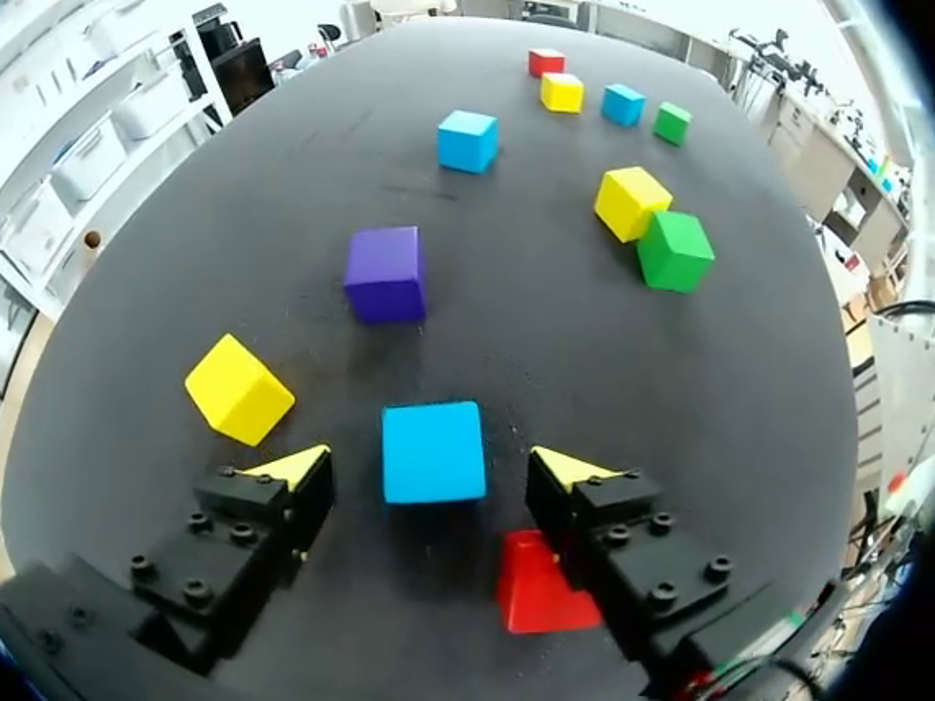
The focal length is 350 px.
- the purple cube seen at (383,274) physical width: 3.2 centimeters
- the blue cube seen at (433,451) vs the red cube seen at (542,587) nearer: The red cube
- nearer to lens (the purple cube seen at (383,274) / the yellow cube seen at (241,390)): The yellow cube
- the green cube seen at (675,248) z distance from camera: 13.0 centimeters
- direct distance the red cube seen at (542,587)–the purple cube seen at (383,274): 12.3 centimeters
